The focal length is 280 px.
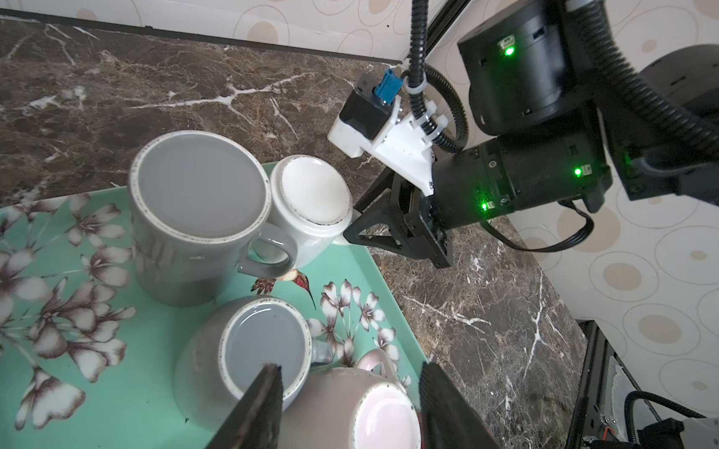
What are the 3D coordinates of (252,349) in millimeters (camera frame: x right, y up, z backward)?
(-58, -63, -151)

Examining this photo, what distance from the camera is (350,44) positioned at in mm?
588

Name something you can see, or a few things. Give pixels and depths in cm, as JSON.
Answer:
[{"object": "white mug", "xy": [314, 195], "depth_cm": 24.8}, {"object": "small grey mug", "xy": [256, 350], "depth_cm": 15.3}, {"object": "pink mug", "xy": [358, 421], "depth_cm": 16.3}]

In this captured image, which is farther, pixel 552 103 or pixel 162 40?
pixel 162 40

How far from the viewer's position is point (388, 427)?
0.17 m

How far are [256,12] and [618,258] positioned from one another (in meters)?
0.80

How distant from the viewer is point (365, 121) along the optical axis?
19.9 centimetres

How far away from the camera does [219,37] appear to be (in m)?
0.41

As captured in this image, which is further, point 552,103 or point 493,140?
point 493,140

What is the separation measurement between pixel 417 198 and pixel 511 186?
65 millimetres

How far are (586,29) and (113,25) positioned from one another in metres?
0.46

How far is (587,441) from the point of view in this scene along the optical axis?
0.44m

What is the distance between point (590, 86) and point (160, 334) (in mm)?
324

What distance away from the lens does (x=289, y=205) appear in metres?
0.23

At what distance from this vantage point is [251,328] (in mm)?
155

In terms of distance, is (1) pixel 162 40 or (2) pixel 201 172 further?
(1) pixel 162 40

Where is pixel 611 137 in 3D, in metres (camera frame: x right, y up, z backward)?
(0.144, 0.047, -0.164)

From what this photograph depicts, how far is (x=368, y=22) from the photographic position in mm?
568
